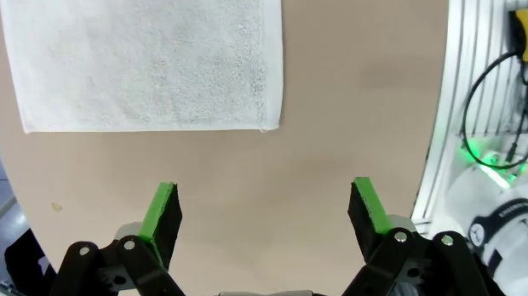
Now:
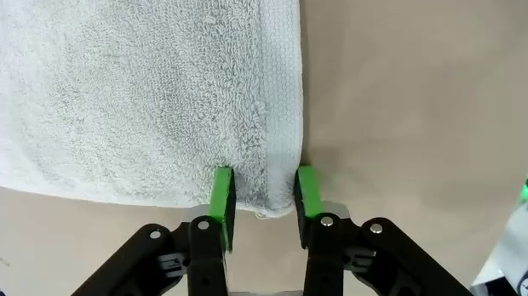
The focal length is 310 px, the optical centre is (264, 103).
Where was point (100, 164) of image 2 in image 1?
[172, 103]
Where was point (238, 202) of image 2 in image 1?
[249, 125]
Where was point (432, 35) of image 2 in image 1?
[347, 33]
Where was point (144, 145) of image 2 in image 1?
[200, 90]
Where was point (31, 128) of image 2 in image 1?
[124, 85]
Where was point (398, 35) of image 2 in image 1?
[329, 33]
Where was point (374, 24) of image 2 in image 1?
[316, 28]
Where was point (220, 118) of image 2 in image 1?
[243, 74]
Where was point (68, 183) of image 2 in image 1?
[145, 119]
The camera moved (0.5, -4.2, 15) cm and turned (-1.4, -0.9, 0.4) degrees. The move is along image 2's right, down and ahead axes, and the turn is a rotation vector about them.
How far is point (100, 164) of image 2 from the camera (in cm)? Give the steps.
Match in image 1: (172, 103)
Lens distortion: too large to triangulate
Depth by eye ≈ 16.1 cm
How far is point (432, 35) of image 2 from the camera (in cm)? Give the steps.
Match in image 1: (347, 33)
Lens distortion: too large to triangulate
Depth by eye ≈ 12.5 cm
